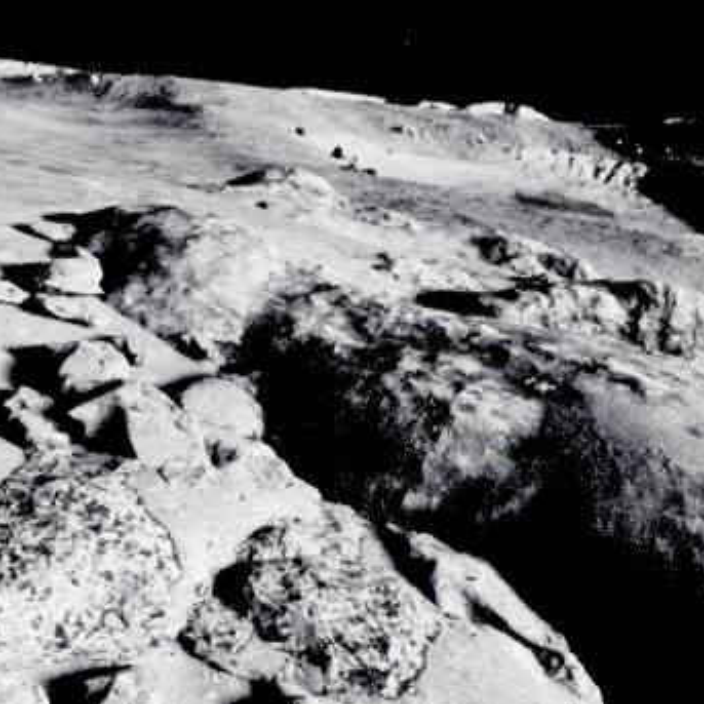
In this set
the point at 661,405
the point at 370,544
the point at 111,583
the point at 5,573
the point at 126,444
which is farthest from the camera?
the point at 661,405

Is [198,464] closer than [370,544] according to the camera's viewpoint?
Yes

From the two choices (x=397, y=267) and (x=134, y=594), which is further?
(x=397, y=267)

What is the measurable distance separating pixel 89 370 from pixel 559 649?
208 inches

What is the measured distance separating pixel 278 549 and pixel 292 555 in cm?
13

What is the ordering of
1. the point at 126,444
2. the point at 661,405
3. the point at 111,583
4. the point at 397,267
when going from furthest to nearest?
the point at 397,267, the point at 661,405, the point at 126,444, the point at 111,583

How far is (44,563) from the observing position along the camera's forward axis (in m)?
3.88

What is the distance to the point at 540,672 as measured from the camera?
212 inches

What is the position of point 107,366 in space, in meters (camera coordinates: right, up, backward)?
(-2.54, -0.18, -6.79)

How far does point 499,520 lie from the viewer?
6490 mm

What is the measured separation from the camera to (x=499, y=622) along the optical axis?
564 cm

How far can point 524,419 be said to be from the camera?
7727 mm

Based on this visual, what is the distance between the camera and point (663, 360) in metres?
12.0

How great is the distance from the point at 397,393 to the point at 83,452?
12.1ft

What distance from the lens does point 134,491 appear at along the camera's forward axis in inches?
196

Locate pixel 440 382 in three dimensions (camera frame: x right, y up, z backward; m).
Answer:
(1.06, -0.42, -8.09)

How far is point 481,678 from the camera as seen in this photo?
4.73m

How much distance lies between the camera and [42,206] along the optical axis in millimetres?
13101

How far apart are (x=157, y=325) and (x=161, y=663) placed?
232 inches

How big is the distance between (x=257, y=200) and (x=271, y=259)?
20728mm

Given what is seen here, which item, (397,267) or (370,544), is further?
(397,267)

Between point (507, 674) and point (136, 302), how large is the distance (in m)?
7.05

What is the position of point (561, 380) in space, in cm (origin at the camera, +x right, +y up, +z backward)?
(271, -43, -876)
